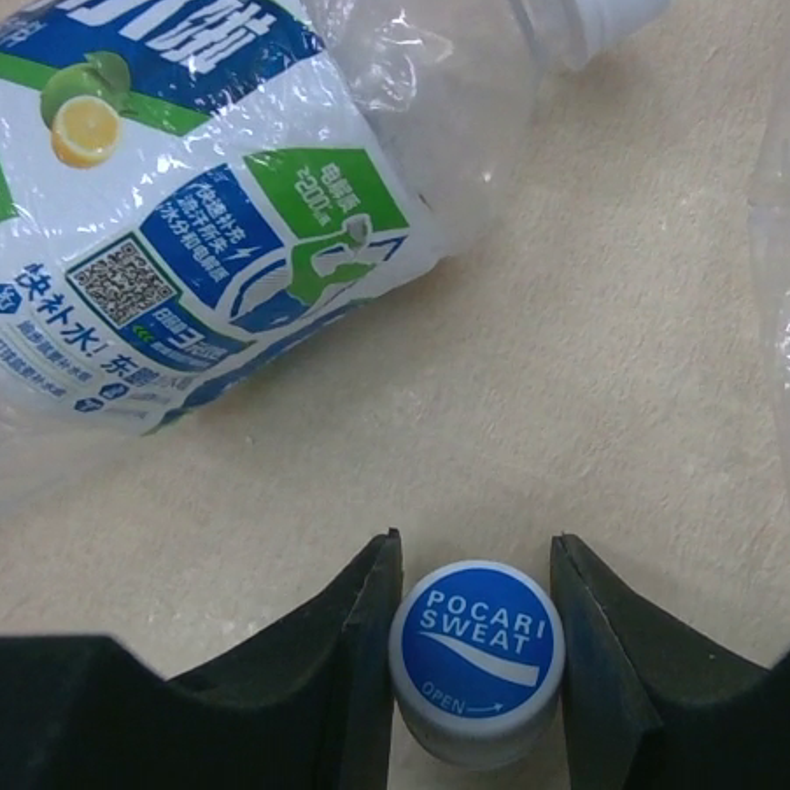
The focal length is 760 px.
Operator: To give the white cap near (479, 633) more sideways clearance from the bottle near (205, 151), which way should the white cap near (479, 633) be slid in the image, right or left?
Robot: Right
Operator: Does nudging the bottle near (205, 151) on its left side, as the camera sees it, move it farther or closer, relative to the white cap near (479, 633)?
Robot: Closer
